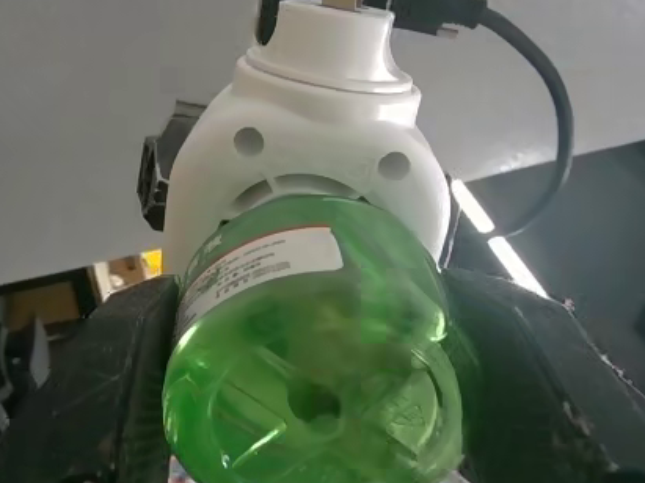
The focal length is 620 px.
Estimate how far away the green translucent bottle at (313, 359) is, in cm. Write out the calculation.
Real size: about 3.5 cm
Edge pixels: (170, 359), (448, 359)
Size in pixels = 448 - 170 = 278 px
Distance from the camera = focal length * real size / size in pixels = 620 * 3.5 / 278 = 7.8 cm
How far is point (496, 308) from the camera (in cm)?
7.7
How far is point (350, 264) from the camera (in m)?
0.08
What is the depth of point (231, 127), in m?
0.11
